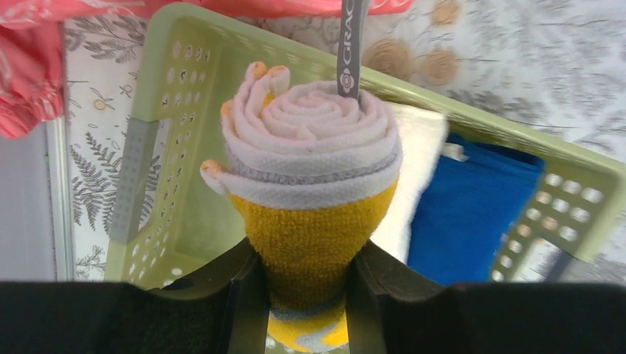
Relative to the camera, the yellow towel at (313, 185) sits at a depth of 87 mm.
Comparing how far the surface at (128, 52) and the surface at (381, 322) are from the camera, the nearer is the surface at (381, 322).
The surface at (439, 46) is farther from the camera than the surface at (324, 133) by 155 mm.
Measured from the camera, the surface at (207, 47) is 206 mm away.
